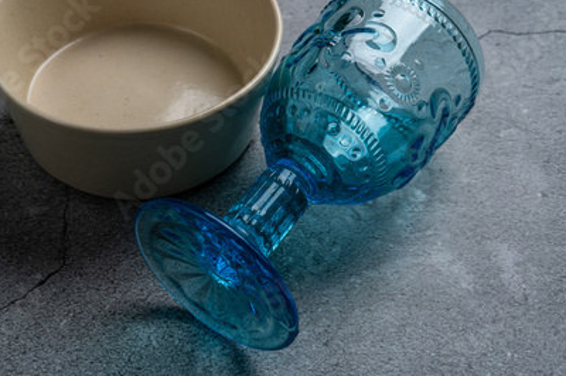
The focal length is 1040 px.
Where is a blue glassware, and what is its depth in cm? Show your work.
Position in the image: (320, 149)
Opposite edges: (187, 307), (447, 2)
Size in pixels = √((447 − 187)² + (307 − 2)²) = 401 px
True size ≈ 15.8 cm
Distance from the camera = focal length × true size / size in pixels = 1040 × 15.8 / 401 = 41.0 cm
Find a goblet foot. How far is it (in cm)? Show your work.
Position in the image: (217, 274)
Opposite edges: (140, 208), (292, 341)
Size in pixels = √((292 − 140)² + (341 − 208)²) = 202 px
True size ≈ 7.4 cm
Distance from the camera = focal length × true size / size in pixels = 1040 × 7.4 / 202 = 38.1 cm
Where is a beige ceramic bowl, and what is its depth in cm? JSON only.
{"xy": [135, 2], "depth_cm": 52.3}
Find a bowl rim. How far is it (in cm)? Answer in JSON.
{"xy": [152, 127], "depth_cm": 39.7}
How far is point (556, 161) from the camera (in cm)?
46.7
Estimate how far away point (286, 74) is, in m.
0.42
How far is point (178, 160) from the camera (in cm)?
42.0
